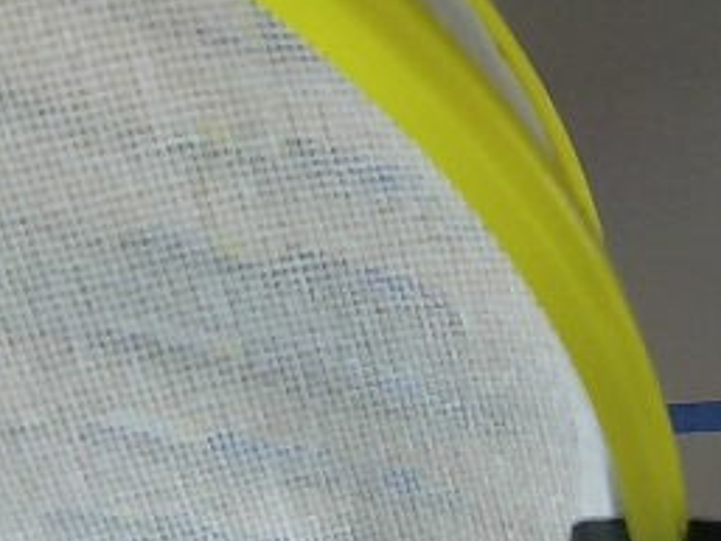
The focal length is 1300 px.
1. What's the z-distance of the spot at pixel (26, 494) from the camera? Tell me briefly.
Maybe 20.4 cm.
2. Of the two, the spot at pixel (399, 455) and the spot at pixel (576, 388), which one is farther back? Tell me briefly.
The spot at pixel (399, 455) is further away.
3. The spot at pixel (627, 295) farther than the spot at pixel (312, 491) by? Tell me briefly.
17.4 cm more distance.
4. Please compute the straight-line distance between the spot at pixel (627, 295) and the spot at pixel (158, 489). Tell me briefly.
Close to 20.1 cm.
5. Compute the depth of the spot at pixel (239, 447) in camera coordinates. Tell me briefly.
Roughly 19.5 cm.
6. What distance is the spot at pixel (158, 489) from the camera at? Tell me briefly.
Around 19.9 cm.
